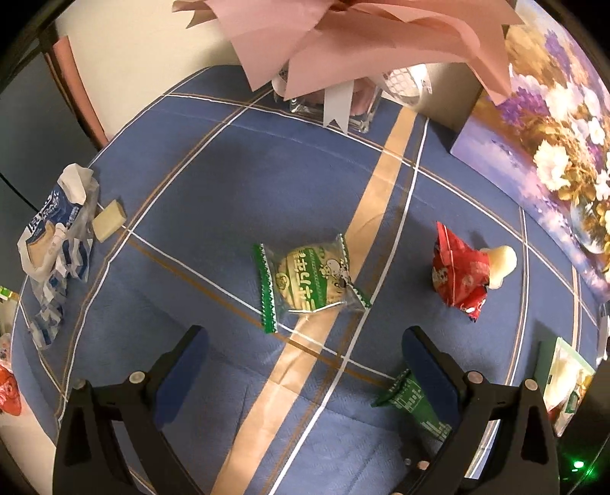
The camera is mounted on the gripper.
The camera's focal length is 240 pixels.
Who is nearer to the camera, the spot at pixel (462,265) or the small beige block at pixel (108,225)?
The spot at pixel (462,265).
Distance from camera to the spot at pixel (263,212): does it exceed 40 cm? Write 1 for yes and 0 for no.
0
